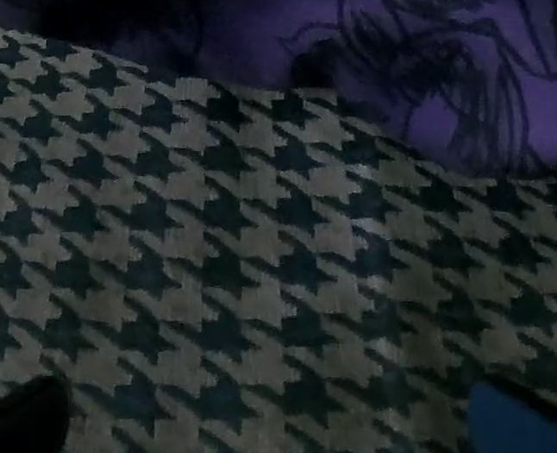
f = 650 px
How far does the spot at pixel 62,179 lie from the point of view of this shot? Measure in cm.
It's roughly 21.3 cm from the lens.
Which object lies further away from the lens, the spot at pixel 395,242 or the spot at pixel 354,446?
The spot at pixel 395,242.
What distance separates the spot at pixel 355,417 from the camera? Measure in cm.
16.5 cm, roughly.
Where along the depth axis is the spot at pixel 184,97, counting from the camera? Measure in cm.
Around 23.0 cm.
